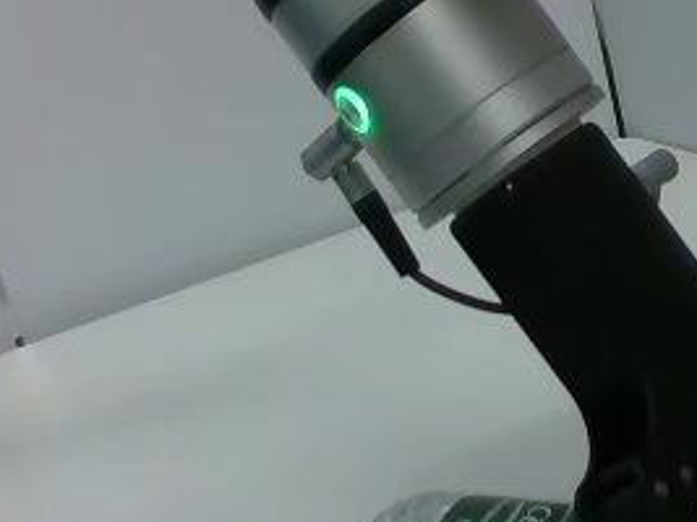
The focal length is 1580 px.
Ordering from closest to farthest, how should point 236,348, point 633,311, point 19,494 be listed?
point 633,311 < point 19,494 < point 236,348

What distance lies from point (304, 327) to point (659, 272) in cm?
49.3

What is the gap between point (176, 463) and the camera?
27.82 inches

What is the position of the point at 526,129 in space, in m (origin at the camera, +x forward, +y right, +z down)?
(0.350, 0.039, -0.029)

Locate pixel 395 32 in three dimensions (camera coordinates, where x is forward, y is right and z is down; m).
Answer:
(0.354, 0.011, -0.051)

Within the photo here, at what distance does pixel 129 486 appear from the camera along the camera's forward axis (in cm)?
69.6

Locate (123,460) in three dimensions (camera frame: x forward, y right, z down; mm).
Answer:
(726, -101, 90)

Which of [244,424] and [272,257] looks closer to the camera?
[244,424]

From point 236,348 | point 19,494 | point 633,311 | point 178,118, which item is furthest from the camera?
point 178,118

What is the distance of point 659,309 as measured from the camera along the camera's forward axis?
346 mm

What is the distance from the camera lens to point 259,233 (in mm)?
971

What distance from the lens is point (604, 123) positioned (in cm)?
101.3

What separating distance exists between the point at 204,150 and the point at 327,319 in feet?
0.545

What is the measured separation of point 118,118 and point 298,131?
0.349 feet

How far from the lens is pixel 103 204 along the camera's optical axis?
3.081 feet

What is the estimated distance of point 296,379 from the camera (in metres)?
0.765

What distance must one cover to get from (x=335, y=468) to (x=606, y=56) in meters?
0.439

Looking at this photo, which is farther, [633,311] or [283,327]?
[283,327]

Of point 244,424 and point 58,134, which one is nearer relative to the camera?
point 244,424

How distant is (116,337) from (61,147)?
0.116 metres

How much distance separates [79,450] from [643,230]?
457 mm

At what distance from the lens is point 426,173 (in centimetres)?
35.8

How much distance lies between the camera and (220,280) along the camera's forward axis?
0.946 meters
